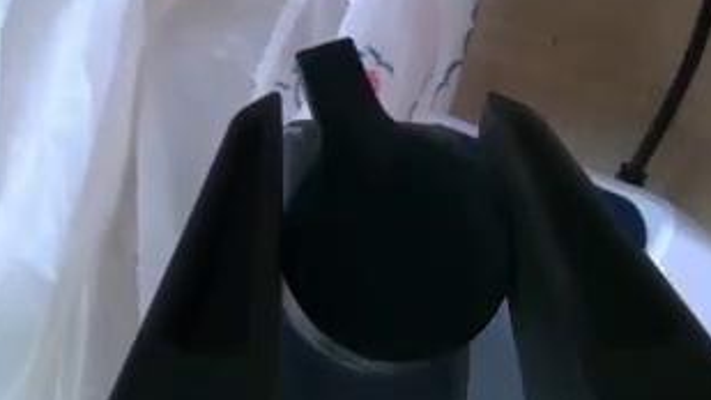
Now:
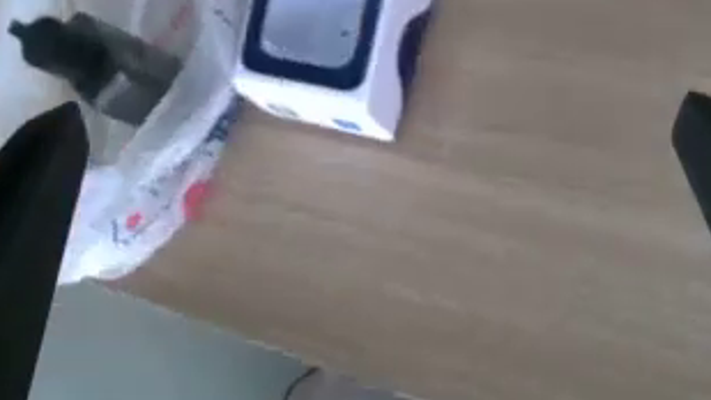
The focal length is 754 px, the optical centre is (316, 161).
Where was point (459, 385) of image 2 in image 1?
out of view
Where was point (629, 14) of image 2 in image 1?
out of view
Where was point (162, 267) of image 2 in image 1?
out of view
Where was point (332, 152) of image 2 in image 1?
out of view
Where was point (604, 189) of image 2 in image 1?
out of view
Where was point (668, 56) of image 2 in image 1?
out of view
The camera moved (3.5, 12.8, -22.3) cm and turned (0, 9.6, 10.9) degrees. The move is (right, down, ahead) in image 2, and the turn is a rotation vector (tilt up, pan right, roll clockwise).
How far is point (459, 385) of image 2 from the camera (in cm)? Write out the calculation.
In image 1: out of view, so can't triangulate
Depth by eye ≈ 41.9 cm
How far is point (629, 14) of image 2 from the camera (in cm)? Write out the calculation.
In image 1: out of view, so can't triangulate
Depth by eye ≈ 41.1 cm
